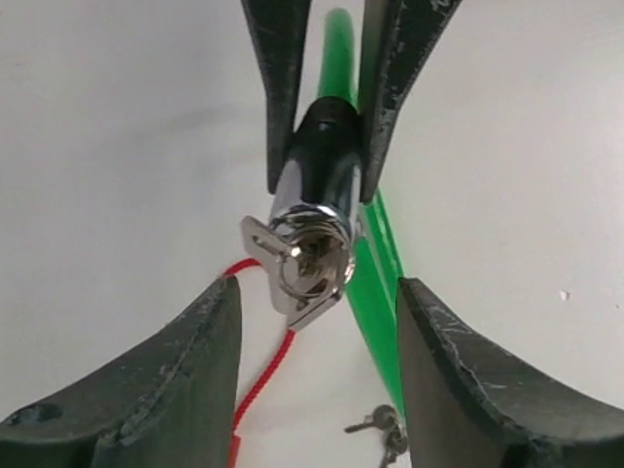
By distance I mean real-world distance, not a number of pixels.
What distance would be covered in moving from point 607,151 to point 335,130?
257mm

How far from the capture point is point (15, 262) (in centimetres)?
44.9

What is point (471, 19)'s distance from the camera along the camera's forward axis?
40.0 centimetres

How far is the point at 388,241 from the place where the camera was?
1.276 feet

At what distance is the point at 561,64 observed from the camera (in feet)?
1.257

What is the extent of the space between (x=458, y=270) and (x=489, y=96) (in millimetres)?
110

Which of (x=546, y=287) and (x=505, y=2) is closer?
(x=546, y=287)

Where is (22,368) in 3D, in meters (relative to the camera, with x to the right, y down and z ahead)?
(-0.196, 0.091, 0.435)

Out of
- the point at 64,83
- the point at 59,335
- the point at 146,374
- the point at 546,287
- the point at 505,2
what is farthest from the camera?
the point at 64,83

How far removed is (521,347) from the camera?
36.5 cm

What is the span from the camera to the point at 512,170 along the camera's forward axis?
0.381 meters

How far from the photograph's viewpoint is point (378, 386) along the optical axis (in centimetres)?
38.0

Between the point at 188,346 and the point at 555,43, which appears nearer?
the point at 188,346

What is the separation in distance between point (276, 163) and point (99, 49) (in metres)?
0.327

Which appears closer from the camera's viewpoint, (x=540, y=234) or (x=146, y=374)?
(x=146, y=374)

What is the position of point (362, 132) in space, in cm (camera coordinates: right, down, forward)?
(1.5, -3.0, 18.3)

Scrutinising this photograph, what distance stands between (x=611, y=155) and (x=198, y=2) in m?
0.294

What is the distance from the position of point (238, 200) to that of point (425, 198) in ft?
0.399

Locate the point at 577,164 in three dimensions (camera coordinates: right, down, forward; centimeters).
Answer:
(15.8, -4.1, 37.2)

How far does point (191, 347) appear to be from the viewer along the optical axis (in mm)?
100

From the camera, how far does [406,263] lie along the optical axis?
0.387m

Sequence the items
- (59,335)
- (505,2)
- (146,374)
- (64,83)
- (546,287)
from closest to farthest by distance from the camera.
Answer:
(146,374)
(546,287)
(505,2)
(59,335)
(64,83)
